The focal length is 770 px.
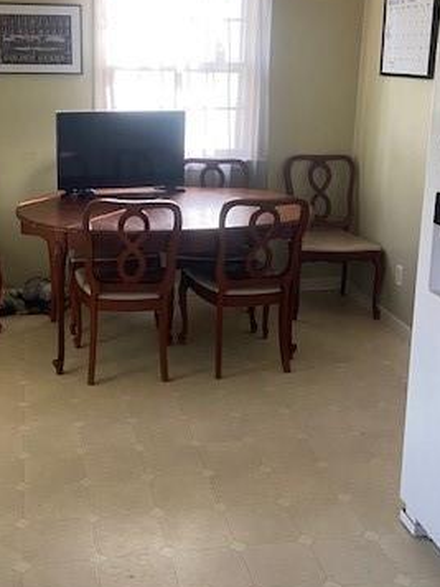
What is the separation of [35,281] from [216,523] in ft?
7.61

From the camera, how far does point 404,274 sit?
4434 millimetres

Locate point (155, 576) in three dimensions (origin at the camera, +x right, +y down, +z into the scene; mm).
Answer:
(-198, 850, 2410)

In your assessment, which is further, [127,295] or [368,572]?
[127,295]

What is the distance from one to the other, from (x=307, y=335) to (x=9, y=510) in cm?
216

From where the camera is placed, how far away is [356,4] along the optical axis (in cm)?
467

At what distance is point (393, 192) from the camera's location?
4.50m

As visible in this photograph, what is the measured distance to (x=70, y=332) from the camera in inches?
168

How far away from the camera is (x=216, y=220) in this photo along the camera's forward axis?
376cm

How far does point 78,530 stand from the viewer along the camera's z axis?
2.60 meters

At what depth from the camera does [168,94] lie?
14.7ft

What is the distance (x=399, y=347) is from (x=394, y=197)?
87cm

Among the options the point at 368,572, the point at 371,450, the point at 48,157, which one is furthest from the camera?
the point at 48,157

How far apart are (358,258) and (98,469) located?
7.06 feet

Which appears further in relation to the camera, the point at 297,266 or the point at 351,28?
the point at 351,28

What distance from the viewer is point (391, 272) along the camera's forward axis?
4.59 meters

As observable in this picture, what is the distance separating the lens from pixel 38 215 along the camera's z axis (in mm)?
3816

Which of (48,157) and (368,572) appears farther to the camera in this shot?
(48,157)

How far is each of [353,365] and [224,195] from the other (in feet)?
3.81

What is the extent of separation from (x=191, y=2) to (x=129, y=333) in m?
1.96

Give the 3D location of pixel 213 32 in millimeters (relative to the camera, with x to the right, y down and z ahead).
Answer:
(-36, -1551, 4425)

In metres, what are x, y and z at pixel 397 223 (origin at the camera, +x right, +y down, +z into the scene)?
(1.02, -0.41, 4.47)

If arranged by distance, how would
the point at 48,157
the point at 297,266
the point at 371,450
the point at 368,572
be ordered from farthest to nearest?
the point at 48,157 > the point at 297,266 > the point at 371,450 > the point at 368,572
